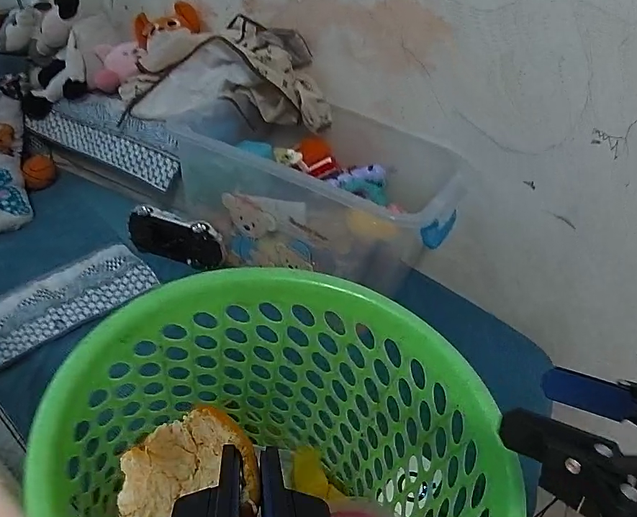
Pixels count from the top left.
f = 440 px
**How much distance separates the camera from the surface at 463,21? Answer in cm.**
64.2 cm.

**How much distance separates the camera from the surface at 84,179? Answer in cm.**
97.4 cm.

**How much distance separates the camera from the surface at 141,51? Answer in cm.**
87.1 cm.

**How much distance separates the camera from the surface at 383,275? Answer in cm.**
64.9 cm.

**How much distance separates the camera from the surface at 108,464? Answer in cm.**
23.8 cm.

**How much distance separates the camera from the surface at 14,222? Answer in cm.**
77.7 cm.

